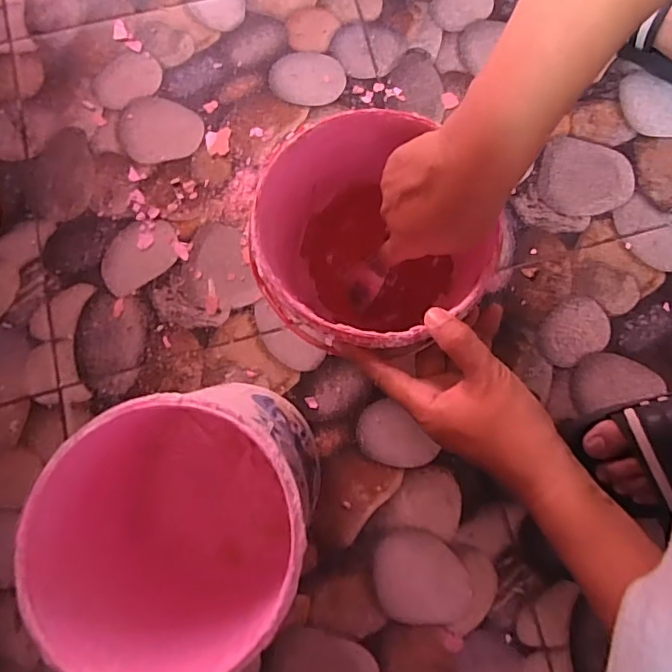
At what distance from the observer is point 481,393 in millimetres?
337

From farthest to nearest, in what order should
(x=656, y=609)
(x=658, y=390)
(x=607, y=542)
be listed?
1. (x=658, y=390)
2. (x=607, y=542)
3. (x=656, y=609)

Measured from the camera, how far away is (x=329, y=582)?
562mm

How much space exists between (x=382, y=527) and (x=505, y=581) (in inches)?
5.07

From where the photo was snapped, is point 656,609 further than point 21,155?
No

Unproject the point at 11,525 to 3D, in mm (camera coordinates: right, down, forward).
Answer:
(-300, 166, 572)

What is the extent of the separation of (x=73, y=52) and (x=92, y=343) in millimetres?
338

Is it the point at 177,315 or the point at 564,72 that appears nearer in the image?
the point at 564,72

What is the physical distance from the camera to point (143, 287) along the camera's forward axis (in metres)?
0.577

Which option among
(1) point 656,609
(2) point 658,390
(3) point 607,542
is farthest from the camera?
(2) point 658,390

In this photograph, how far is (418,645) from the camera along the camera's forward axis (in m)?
0.564

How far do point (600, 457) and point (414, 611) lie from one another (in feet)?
0.758

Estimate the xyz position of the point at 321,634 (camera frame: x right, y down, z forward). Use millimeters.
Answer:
(-9, 270, 569)

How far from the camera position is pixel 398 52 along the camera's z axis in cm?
56.4

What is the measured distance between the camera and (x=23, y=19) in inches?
23.51

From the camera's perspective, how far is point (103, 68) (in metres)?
0.589

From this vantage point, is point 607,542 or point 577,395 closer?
point 607,542

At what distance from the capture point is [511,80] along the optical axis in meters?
0.270

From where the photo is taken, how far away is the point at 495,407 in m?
0.339

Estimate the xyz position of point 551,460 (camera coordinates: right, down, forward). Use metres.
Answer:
(0.132, 0.071, 0.332)

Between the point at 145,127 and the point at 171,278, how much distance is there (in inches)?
6.96

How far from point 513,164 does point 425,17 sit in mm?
385

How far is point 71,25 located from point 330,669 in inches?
29.07
